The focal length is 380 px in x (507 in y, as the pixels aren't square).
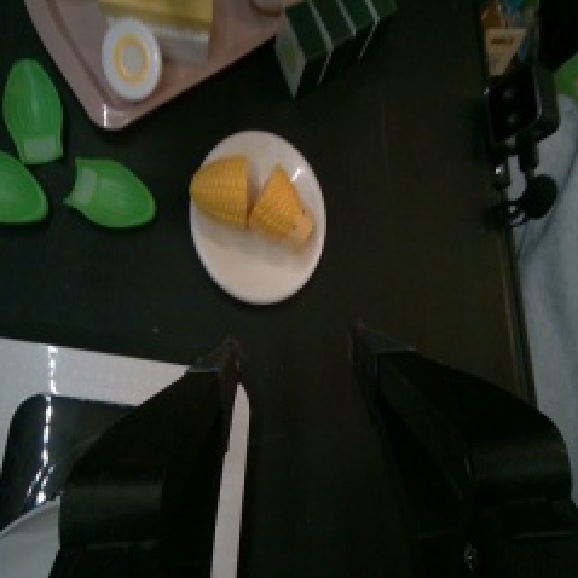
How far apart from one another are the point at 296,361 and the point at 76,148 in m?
0.230

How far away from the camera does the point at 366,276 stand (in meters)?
0.357

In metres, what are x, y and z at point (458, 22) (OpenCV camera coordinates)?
(0.193, -0.228, 0.429)

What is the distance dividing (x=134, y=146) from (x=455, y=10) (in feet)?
1.218

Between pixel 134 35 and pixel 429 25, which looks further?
pixel 429 25

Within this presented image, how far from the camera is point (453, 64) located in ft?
1.373

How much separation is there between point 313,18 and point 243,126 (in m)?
0.094

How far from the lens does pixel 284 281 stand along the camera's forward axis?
0.333 m

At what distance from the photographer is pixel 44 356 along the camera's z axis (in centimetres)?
27.7

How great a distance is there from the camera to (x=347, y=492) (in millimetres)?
323

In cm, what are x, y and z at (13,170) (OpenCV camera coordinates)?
(-21.5, -6.9, 29.3)

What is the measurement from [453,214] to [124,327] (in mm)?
324

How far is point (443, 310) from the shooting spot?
36.9 centimetres

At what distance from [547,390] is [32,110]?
20.63 inches

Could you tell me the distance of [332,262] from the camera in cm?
35.2

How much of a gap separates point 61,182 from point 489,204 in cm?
41.0

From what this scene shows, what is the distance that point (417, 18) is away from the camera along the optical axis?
41.6cm

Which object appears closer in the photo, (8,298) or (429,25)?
(8,298)

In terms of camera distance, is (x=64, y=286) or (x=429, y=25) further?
(x=429, y=25)

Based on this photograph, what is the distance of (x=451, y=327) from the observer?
14.51 inches

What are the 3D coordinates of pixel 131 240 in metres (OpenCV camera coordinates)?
(-0.131, -0.030, 0.316)
